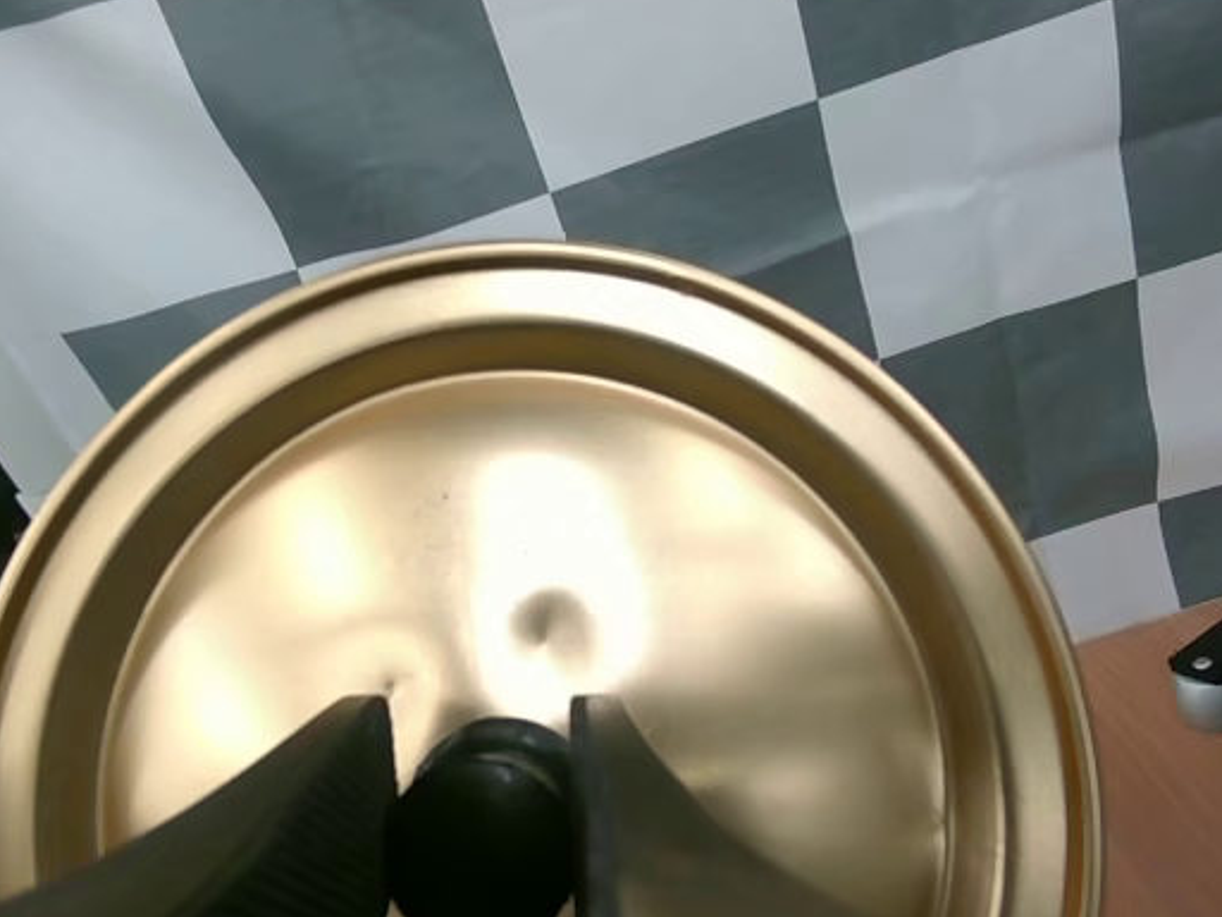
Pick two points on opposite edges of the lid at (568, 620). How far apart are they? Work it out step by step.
Real size ≈ 16.5 cm
Opposite edges: (22, 545), (1077, 690)
Size in pixels = √((1077 − 22)² + (690 − 545)²) = 1065 px
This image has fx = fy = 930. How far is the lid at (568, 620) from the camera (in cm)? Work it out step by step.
Depth = focal length × real size / size in pixels = 930 × 16.5 / 1065 = 14.4 cm
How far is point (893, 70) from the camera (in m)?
0.50
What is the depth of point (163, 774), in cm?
15.5
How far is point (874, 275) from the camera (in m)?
0.55
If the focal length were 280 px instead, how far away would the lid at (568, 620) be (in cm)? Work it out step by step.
Depth = focal length × real size / size in pixels = 280 × 16.5 / 1065 = 4.3 cm
